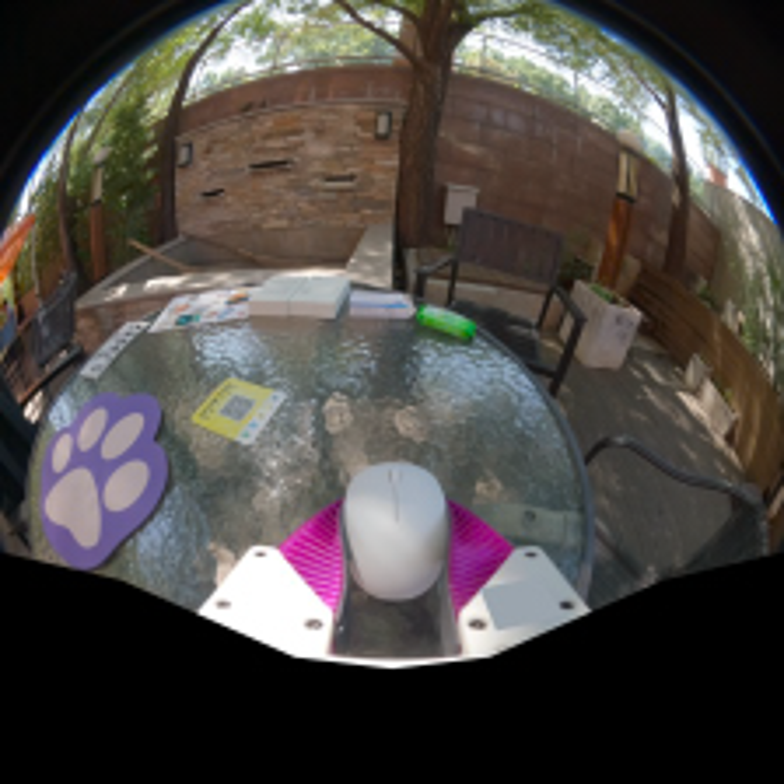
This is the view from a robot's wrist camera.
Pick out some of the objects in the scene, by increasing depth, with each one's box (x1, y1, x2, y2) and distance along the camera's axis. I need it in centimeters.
- yellow QR code card: [192, 378, 284, 444], 29.7 cm
- white box: [287, 276, 350, 318], 47.4 cm
- black metal chair: [413, 210, 584, 396], 117.8 cm
- white planter: [560, 280, 640, 368], 168.6 cm
- white electrical box: [444, 182, 480, 224], 257.5 cm

